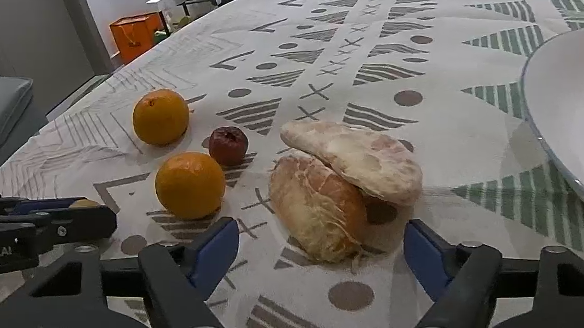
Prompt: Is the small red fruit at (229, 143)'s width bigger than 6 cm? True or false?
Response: false

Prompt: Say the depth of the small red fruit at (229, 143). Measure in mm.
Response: 229 mm

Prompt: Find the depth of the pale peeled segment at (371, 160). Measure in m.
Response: 0.180 m

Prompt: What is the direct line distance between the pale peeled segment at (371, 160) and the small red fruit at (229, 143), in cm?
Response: 9.2 cm

